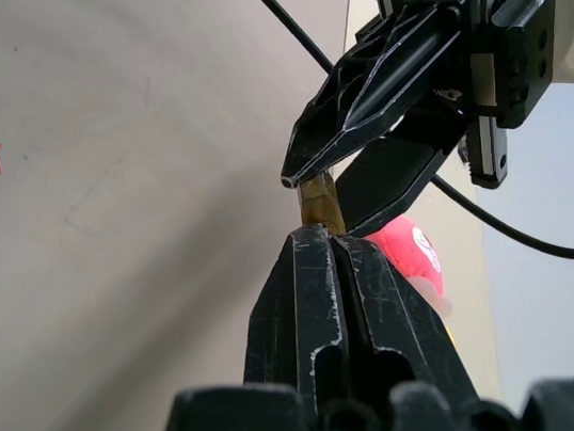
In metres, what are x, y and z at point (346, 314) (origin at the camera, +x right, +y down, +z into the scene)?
(0.010, 0.017, 0.070)

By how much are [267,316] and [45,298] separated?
13.0 cm

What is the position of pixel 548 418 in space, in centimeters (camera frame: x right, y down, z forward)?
(2.9, 2.3, 4.6)

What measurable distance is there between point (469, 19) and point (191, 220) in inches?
6.33

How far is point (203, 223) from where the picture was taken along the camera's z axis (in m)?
0.231

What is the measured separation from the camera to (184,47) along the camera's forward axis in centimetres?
25.8

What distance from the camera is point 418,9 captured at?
118 mm

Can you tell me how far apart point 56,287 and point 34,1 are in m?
0.133

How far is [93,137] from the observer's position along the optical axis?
197 mm

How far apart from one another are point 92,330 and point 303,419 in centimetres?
15.1

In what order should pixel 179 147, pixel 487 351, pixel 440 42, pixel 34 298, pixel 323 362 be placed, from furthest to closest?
pixel 487 351
pixel 179 147
pixel 34 298
pixel 440 42
pixel 323 362

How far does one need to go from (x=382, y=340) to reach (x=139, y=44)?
0.226 meters

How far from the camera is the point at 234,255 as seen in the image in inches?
9.50

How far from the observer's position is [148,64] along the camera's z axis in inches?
9.23

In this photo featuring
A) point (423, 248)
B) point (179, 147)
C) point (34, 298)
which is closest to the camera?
point (34, 298)

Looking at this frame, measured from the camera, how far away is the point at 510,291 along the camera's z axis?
21.53 inches

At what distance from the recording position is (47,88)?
0.613 ft

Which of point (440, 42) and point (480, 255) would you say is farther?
point (480, 255)

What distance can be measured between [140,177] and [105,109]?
37 millimetres

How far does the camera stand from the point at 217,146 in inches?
10.12

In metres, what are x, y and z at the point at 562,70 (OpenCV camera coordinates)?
(0.091, -0.048, 0.136)

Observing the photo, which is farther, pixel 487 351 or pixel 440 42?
pixel 487 351

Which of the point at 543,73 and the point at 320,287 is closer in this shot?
the point at 320,287
